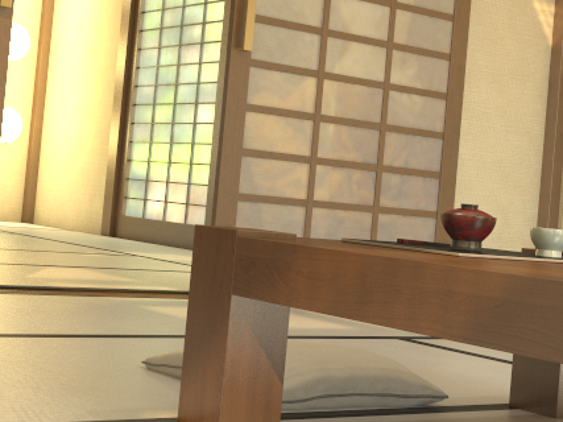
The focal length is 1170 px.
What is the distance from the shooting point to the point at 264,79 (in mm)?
4716

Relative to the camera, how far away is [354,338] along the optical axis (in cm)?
368

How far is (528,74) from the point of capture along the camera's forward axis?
19.1 feet

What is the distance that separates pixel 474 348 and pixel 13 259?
281cm

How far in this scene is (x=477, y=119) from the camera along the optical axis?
18.5ft

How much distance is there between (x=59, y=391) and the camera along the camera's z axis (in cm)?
227

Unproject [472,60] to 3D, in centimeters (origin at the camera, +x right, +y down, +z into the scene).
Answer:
(91, -72, 559)

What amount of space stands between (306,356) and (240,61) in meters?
2.34

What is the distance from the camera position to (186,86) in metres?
8.75

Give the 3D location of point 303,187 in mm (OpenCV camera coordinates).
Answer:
(92, -97, 4877)

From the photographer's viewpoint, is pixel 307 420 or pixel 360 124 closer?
pixel 307 420

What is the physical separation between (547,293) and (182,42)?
7584 mm

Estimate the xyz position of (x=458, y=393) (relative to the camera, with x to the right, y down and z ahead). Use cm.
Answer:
(41, 42, 274)

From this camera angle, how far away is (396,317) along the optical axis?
1666mm

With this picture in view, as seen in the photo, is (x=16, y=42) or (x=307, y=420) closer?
(x=307, y=420)

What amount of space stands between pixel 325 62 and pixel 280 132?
0.37 metres

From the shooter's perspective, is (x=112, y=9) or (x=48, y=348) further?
(x=112, y=9)

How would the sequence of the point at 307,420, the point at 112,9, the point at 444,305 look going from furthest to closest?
the point at 112,9
the point at 307,420
the point at 444,305

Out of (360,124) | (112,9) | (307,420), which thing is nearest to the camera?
(307,420)

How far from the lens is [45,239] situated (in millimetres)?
7938

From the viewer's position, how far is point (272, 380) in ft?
6.72

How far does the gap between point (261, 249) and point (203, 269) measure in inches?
6.7

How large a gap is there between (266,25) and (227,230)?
2.81m
